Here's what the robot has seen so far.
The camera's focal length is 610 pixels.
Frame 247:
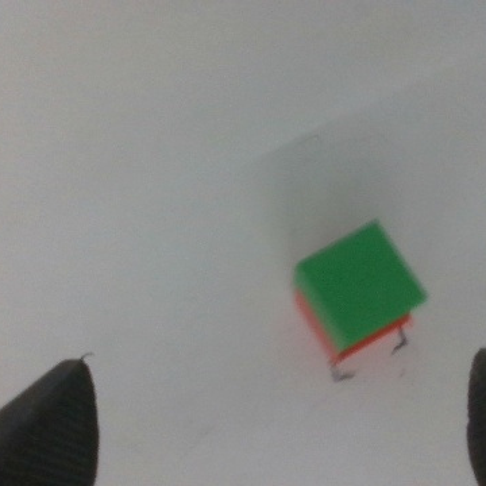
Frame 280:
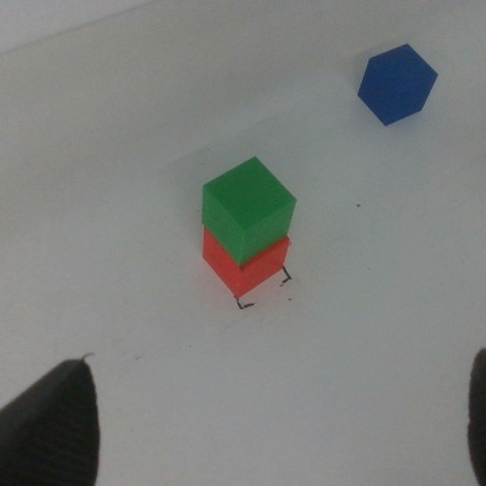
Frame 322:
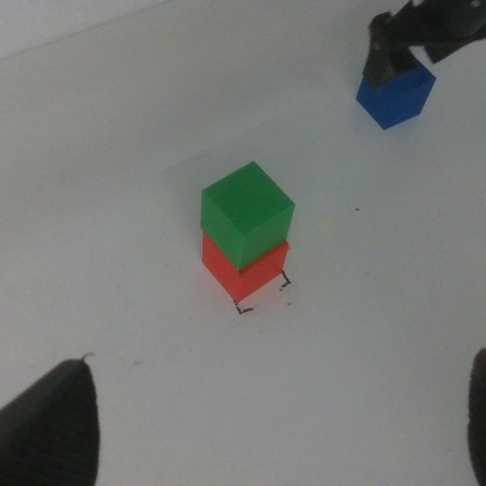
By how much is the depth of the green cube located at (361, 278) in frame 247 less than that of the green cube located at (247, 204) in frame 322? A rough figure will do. 13 cm
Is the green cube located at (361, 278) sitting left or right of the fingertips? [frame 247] right
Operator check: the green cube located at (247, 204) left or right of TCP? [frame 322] left
